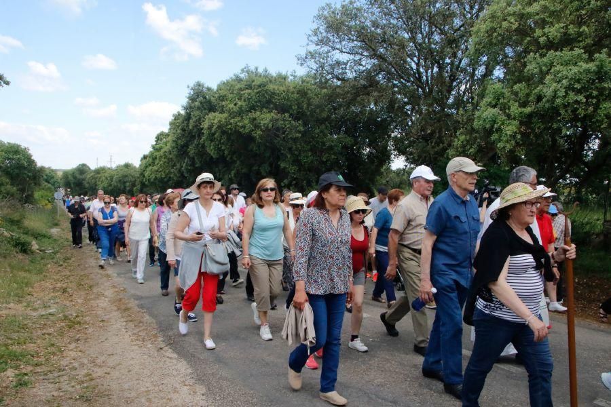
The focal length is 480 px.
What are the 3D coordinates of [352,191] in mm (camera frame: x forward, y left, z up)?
(29219, -2886, 727)

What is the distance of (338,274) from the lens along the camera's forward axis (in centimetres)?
404

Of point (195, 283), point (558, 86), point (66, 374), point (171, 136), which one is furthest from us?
point (171, 136)

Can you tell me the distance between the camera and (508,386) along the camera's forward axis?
4.41 meters

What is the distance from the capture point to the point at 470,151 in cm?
1345

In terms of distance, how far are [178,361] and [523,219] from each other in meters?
3.82

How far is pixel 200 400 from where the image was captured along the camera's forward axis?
4164 millimetres

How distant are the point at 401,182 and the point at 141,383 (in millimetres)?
30195

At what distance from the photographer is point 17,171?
140ft

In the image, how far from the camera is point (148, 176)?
57469 mm

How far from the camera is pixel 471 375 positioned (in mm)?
3344

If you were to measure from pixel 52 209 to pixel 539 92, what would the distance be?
145 ft

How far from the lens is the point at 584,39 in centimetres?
1027

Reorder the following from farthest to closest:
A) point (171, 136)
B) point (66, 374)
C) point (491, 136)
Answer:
point (171, 136) > point (491, 136) > point (66, 374)

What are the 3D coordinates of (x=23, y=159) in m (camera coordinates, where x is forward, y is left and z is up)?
(43.62, 25.76, 4.00)

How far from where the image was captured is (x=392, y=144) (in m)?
24.4

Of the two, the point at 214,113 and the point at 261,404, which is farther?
the point at 214,113

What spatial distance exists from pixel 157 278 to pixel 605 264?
10648 millimetres

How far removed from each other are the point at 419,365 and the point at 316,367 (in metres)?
1.07

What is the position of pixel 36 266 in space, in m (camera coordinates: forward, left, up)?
(11.95, 6.72, -1.59)

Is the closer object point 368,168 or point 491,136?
point 491,136

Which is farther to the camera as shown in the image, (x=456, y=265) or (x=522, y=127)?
(x=522, y=127)

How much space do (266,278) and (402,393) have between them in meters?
2.28
